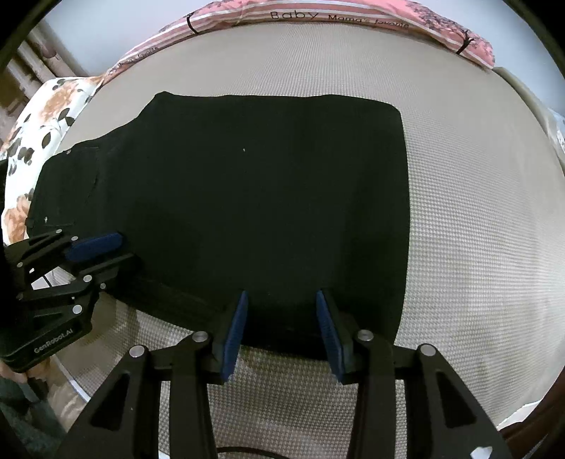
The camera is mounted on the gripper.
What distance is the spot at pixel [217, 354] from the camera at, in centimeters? 6.8
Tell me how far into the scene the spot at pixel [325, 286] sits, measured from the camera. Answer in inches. 4.7
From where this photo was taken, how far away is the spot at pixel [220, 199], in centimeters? 14.5
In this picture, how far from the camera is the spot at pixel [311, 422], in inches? 4.0
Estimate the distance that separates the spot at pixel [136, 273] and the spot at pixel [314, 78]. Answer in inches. 10.2
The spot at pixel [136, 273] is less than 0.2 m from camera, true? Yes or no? yes
